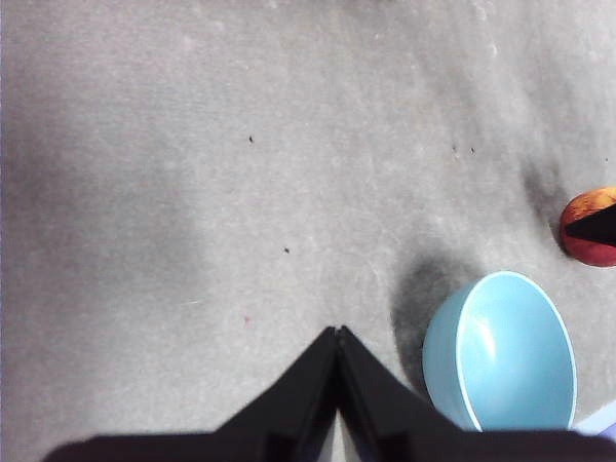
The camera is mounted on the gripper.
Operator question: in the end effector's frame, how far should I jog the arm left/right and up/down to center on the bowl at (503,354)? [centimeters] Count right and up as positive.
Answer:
12.9, -13.5
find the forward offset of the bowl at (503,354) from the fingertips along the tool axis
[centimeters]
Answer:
20.6
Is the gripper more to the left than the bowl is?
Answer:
yes
